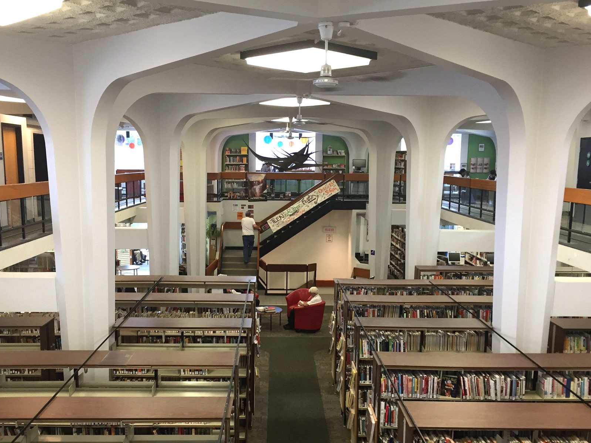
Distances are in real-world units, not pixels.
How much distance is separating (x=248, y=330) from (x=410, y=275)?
4.96 meters

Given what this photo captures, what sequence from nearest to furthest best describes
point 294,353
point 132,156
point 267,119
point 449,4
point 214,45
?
point 449,4 < point 214,45 < point 294,353 < point 267,119 < point 132,156

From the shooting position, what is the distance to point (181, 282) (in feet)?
24.1

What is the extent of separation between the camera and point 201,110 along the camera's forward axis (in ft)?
29.0

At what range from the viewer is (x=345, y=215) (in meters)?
16.9

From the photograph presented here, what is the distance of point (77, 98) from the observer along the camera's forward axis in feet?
16.8

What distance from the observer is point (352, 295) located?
6.59 m

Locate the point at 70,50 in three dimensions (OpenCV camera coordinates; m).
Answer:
(-2.43, -1.85, 5.04)

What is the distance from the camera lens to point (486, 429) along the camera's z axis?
377cm

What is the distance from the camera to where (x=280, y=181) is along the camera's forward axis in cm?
1712

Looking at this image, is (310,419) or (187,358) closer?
(187,358)

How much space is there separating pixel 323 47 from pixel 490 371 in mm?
3737

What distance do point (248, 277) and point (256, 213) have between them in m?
9.32

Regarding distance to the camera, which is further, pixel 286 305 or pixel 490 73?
pixel 286 305

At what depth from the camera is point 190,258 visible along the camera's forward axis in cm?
1156

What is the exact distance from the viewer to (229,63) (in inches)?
252

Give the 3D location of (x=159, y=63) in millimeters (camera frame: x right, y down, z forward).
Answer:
(-1314, -1517, 4512)

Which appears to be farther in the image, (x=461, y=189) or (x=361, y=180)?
(x=361, y=180)

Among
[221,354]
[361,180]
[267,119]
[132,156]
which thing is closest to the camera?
[221,354]

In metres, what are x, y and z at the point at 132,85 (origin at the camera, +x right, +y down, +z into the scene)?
(-2.08, -1.74, 5.97)

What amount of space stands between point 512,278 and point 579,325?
91 centimetres

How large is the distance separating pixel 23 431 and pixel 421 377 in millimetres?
3658

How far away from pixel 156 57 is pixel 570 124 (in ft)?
13.8
